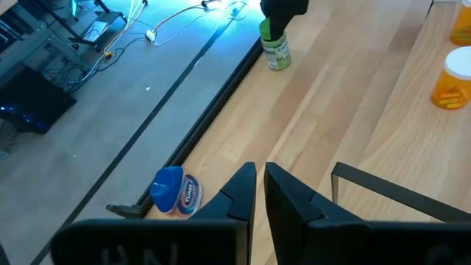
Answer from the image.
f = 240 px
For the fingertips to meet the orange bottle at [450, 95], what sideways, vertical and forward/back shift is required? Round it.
right: 10 inches / up: 0 inches / forward: 8 inches

